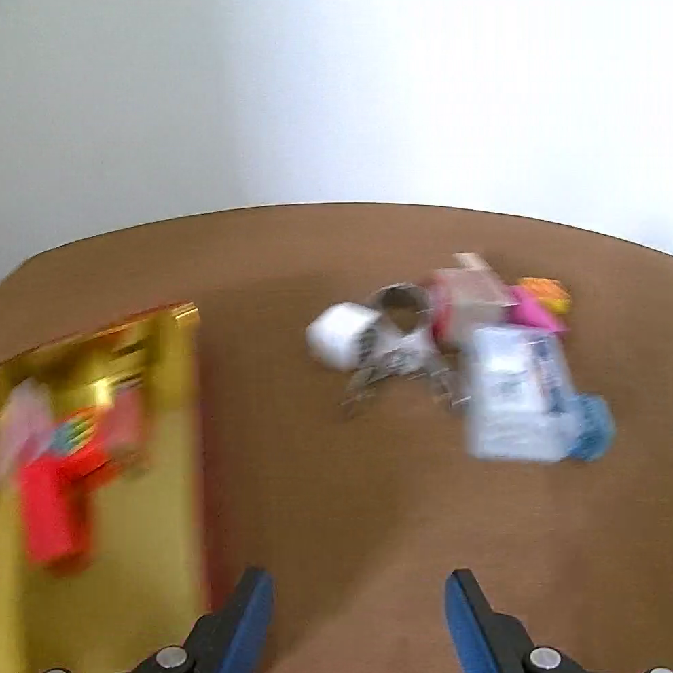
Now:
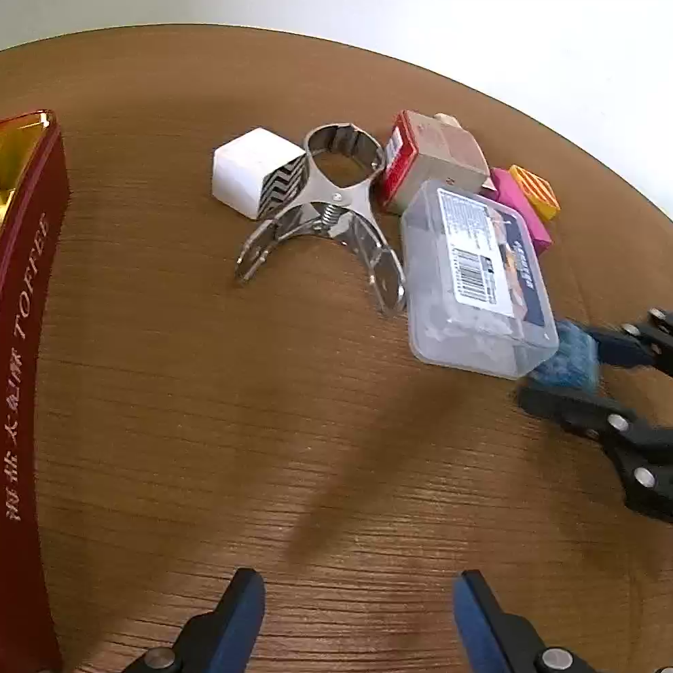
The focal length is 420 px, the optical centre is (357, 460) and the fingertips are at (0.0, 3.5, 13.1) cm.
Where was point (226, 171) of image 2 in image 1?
[323, 339]
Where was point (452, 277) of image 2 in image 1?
[496, 393]
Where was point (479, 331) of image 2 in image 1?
[519, 429]
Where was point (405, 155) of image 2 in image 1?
[448, 306]
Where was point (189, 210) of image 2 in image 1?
[300, 369]
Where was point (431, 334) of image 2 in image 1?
[483, 437]
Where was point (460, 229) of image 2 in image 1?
[495, 352]
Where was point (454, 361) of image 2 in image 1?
[503, 453]
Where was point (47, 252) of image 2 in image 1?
[207, 405]
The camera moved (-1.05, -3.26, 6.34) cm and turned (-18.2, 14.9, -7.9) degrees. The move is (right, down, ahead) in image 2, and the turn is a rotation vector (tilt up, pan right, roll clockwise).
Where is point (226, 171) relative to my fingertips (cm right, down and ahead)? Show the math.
Same point in image 1: (323, 339)
Lens distortion: too large to triangulate
Estimated depth ≈ 14.3 cm
Right of the camera ≈ -5.6 cm
Down from the camera ≈ -12.5 cm
Offset = (right, down, depth) − fingertips = (-5.6, -12.5, 14.3) − (0.0, 3.5, 13.1) = (-5.6, -16.0, 1.2) cm
Would the fingertips close on that exact spot? no
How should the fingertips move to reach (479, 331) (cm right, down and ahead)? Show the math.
Same point in image 1: (519, 429)
Lens distortion: small
Corrected for the turn = (519, 429) rotated by (18.2, -14.9, 7.9) degrees = (421, 309)
Disparity in x = 421 − 479 = -58 px
Pixels from centre = 421 − 357 = 64 px
Depth = (focal length × move right − pixels from centre × move ahead) / disparity = (420 × (-1.05) − 64 × 6.34) / (-58) = (-441 − 405.76) / (-58) = -846.76 / (-58) = 14.6 cm
Right of the camera ≈ 4.5 cm
Down from the camera ≈ -4.8 cm
Offset = (right, down, depth) − fingertips = (4.5, -4.8, 14.6) − (0.0, 3.5, 13.1) = (4.5, -8.3, 1.5) cm
Would the fingertips close on that exact spot? no
